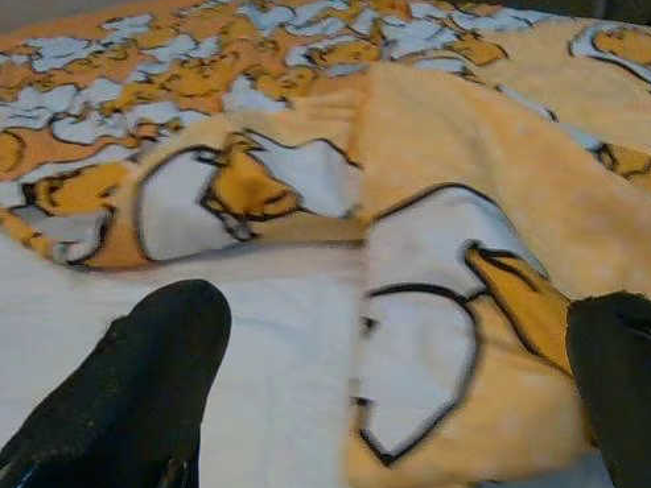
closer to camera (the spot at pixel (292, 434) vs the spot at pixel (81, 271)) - the spot at pixel (292, 434)
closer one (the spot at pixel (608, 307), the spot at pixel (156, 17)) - the spot at pixel (608, 307)
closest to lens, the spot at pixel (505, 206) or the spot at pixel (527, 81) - the spot at pixel (505, 206)
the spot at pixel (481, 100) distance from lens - 48 cm
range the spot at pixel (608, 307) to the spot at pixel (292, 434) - 27 cm
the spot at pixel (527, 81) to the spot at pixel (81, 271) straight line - 57 cm
